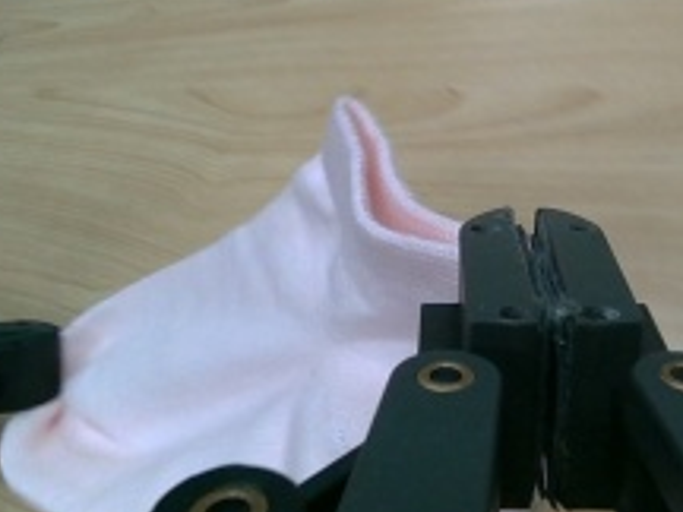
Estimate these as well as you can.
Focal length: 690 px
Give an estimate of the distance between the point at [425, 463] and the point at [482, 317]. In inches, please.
My estimate is 1.0in.
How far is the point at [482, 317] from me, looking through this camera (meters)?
Around 0.081m.
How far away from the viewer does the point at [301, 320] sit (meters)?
Around 0.205m.
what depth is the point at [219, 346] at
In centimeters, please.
Maybe 21.4cm.
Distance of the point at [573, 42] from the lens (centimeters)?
21.8cm or so.
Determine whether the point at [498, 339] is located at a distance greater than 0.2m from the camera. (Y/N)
N
